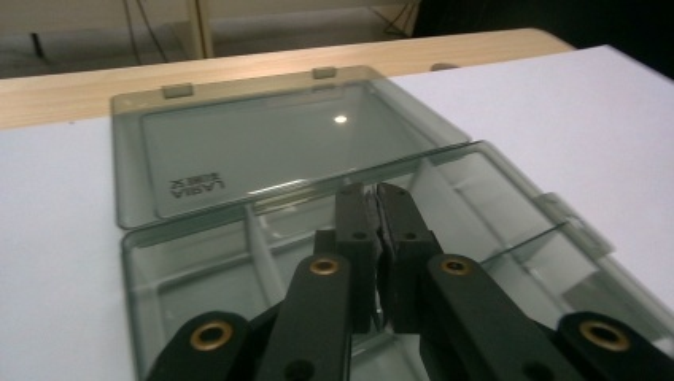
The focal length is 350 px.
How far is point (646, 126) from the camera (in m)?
0.329
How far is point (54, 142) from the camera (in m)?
0.209
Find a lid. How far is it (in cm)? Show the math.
Pixel: (223, 143)
Opposite edges: (115, 164), (408, 94)
Apparent span = √((408 - 115)² + (164 - 94)²) = 301 px
Actual span ≈ 21.1 cm
Distance from the camera = focal length · actual span / apparent span = 350 · 21.1 / 301 = 24.5 cm
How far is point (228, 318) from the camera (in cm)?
6.0
